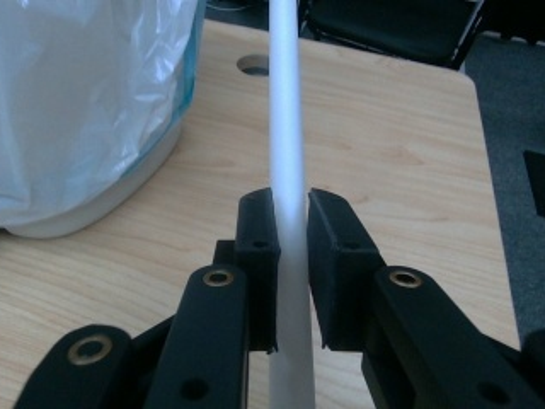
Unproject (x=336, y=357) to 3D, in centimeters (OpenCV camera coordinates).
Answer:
(3.9, 9.3, 22.7)

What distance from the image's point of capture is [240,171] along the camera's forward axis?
0.32m

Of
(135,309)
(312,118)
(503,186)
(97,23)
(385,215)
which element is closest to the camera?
(97,23)

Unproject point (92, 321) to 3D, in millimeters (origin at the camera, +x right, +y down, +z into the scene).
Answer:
(-112, 72, 223)

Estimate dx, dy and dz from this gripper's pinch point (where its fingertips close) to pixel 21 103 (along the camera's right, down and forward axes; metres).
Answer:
(-0.110, -0.050, 0.039)

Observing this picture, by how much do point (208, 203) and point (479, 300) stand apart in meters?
0.21

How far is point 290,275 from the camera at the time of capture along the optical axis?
0.314 feet

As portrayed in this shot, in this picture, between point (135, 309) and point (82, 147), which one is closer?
point (82, 147)

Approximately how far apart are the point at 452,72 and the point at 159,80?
1.309 ft

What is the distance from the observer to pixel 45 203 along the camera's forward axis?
20.3 cm

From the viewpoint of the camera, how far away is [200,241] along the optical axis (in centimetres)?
27.0

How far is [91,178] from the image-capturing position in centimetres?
21.5

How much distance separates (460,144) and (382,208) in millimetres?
132

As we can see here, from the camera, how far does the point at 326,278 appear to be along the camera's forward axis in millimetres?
82

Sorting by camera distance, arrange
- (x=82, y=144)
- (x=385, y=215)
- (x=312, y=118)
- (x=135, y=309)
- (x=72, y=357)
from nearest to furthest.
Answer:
(x=72, y=357)
(x=82, y=144)
(x=135, y=309)
(x=385, y=215)
(x=312, y=118)

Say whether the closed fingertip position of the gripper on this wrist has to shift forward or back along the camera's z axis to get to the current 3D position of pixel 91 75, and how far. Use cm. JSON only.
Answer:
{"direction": "forward", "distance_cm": 6.1}

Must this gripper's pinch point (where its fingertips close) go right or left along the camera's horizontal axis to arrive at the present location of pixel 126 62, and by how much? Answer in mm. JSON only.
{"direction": "left", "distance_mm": 79}

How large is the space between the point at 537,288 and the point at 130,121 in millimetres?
1159

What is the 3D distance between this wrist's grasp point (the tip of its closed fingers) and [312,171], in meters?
0.22

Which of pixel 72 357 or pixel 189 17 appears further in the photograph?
pixel 189 17

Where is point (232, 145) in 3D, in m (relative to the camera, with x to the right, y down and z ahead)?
(-0.037, -0.054, 0.338)

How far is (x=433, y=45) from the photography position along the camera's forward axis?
34.49 inches

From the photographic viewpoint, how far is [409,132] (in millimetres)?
379

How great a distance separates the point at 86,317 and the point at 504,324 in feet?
0.89

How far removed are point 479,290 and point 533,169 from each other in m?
1.29

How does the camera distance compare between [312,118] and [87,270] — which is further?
[312,118]

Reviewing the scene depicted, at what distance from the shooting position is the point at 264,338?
0.08 meters
